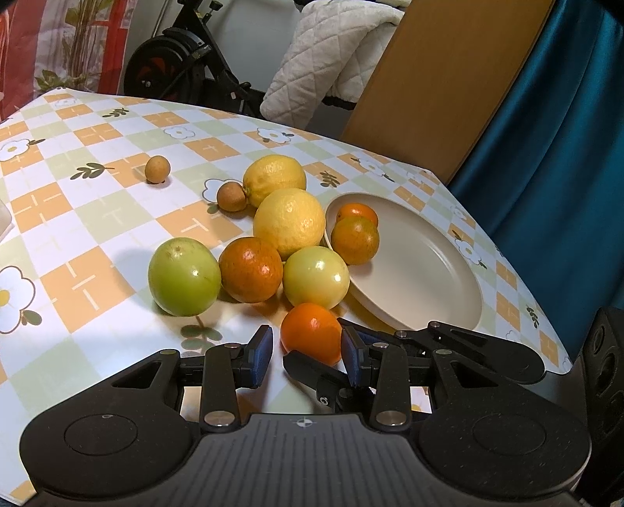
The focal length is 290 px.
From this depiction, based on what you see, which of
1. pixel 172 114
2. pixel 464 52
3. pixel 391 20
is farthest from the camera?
pixel 391 20

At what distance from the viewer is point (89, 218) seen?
18.9cm

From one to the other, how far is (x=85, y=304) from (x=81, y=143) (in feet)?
0.754

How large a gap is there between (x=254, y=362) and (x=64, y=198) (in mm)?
234

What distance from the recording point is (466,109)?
56.2 centimetres

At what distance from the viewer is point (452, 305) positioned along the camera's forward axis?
281mm

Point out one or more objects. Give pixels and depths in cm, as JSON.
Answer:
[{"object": "cream plate", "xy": [421, 273], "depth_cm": 30.1}, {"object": "yellow-green apple", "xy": [316, 277], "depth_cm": 19.1}, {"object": "back lemon", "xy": [274, 179], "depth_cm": 24.4}, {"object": "small brown fruit", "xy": [157, 169], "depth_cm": 23.7}, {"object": "dark orange", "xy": [250, 270], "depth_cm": 17.9}, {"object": "green apple", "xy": [183, 277], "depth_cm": 15.0}]

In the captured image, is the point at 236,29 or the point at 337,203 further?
the point at 236,29

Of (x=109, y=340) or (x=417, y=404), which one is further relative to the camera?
(x=417, y=404)

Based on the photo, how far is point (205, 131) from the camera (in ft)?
1.187

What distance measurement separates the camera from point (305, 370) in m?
0.150

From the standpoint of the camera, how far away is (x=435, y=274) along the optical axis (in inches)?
12.16

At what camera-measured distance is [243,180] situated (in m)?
0.254

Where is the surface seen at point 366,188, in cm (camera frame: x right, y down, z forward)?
(8.9, -11.1, 41.3)

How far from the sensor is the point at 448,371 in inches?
3.15

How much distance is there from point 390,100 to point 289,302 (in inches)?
24.47

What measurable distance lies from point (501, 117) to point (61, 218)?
2.740ft

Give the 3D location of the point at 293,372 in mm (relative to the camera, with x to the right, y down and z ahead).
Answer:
(-7, 61, 158)
